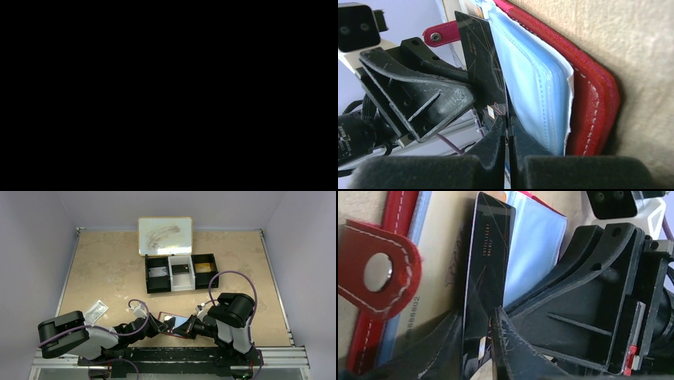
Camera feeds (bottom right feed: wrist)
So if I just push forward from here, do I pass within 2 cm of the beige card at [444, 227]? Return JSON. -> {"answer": false}
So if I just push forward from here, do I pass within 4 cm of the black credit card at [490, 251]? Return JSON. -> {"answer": true}
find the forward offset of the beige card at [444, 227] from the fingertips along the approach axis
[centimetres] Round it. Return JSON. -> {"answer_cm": 2}
